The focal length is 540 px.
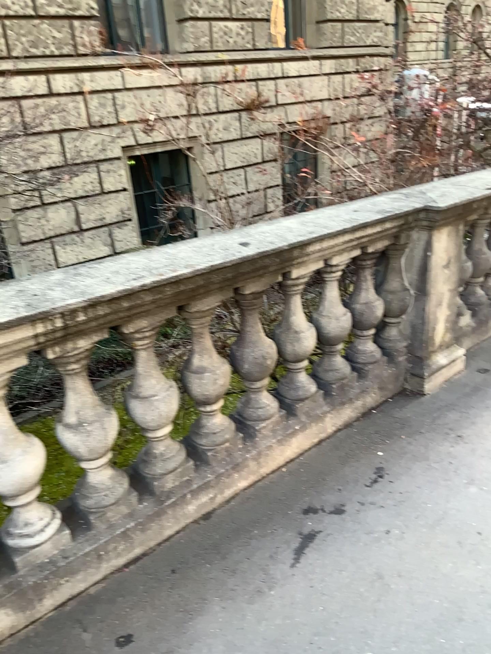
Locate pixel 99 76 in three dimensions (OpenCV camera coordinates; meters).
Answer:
(-0.60, -1.00, 2.23)

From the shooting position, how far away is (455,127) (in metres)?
3.65

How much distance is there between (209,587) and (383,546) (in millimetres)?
647

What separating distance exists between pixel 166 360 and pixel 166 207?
1562 mm

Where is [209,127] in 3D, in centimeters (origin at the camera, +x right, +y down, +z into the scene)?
(-17, -94, 264)

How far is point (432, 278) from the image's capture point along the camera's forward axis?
2857 millimetres

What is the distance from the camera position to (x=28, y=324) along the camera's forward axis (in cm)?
145

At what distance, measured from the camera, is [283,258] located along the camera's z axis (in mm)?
2076

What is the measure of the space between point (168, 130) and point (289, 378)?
1306mm

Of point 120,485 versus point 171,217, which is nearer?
point 120,485

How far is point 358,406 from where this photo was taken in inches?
108

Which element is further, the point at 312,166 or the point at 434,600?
the point at 312,166

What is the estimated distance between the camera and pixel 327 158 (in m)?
2.88

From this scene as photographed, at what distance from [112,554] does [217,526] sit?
0.41 metres

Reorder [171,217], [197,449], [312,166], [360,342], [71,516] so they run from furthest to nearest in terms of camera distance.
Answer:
1. [171,217]
2. [312,166]
3. [360,342]
4. [197,449]
5. [71,516]

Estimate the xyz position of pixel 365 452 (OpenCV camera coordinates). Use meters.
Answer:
(0.56, 0.61, 2.51)

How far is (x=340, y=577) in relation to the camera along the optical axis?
1.86 metres

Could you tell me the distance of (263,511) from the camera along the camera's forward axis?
2.17 metres

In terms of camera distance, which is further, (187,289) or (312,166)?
(312,166)

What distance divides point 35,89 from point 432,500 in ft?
7.32

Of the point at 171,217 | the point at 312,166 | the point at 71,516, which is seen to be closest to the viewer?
the point at 71,516

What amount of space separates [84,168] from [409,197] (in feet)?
5.02

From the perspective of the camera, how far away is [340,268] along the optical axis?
256 cm
